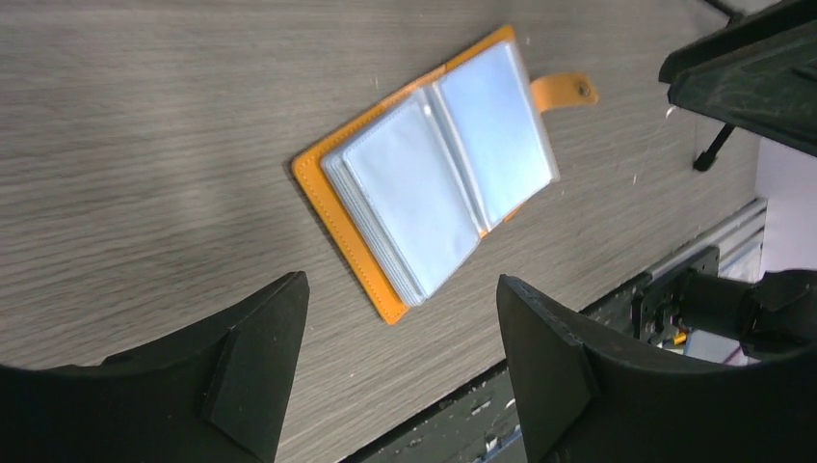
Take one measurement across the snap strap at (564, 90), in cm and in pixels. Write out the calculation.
Physical size ≈ 2.1 cm
Edge pixels: (561, 73), (567, 106)
Size in the image = √((567 - 561)² + (106 - 73)²) = 34 px
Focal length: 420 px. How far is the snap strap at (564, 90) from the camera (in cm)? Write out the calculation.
Distance from the camera = focal length × physical size / size in the image = 420 × 2.1 / 34 = 25.9 cm
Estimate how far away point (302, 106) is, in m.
0.187
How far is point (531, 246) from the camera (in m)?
0.302
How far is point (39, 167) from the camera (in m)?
0.137
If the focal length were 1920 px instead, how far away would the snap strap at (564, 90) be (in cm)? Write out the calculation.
Distance from the camera = focal length × physical size / size in the image = 1920 × 2.1 / 34 = 118.6 cm
